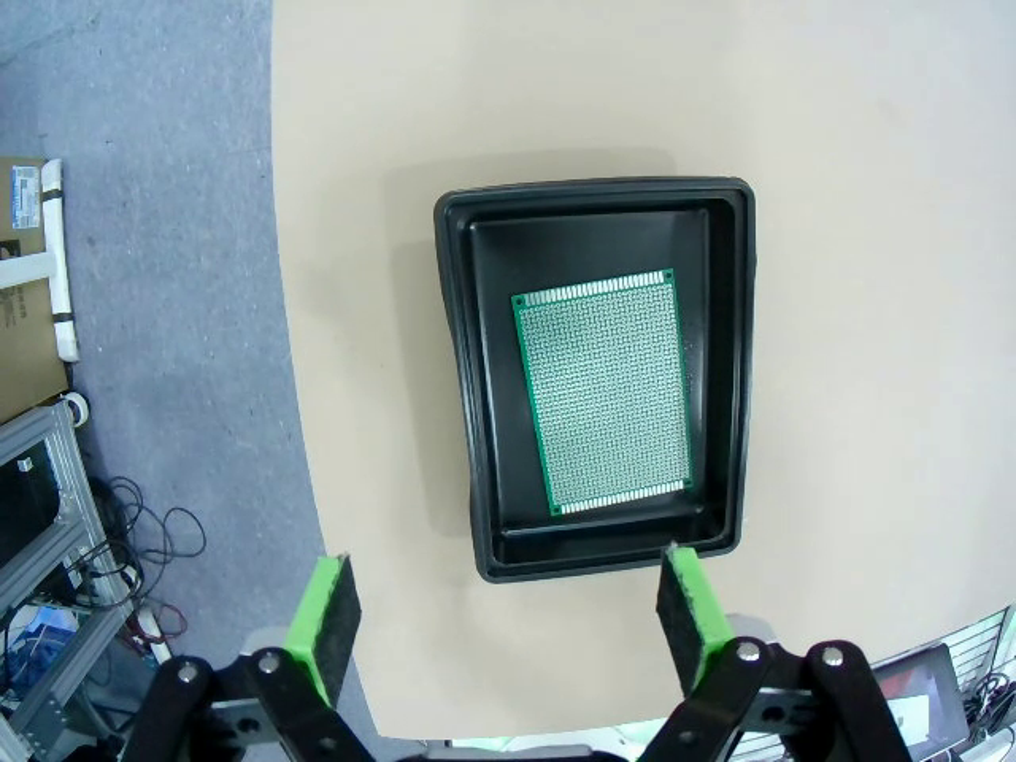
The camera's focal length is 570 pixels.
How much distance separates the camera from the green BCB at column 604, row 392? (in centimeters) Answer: 28.3
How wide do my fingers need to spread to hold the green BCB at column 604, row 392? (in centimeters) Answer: 8.0
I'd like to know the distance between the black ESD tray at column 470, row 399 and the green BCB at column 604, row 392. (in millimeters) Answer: 72
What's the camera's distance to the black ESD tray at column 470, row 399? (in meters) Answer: 0.250
